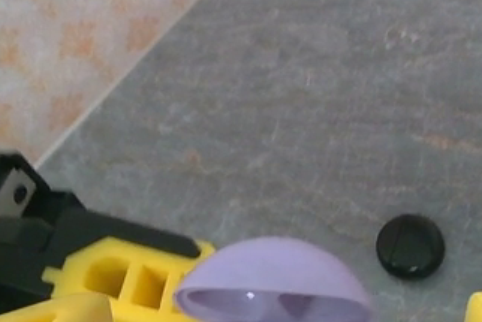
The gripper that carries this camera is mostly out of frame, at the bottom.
How far does the hand need to go straight ahead to be even with the black puck?
[A] 0.261m
[B] 0.510m
Answer:
[A] 0.261m
Looking at this frame, should the TCP go left to align with the black puck?
[A] Yes
[B] No
Answer:
[B] No
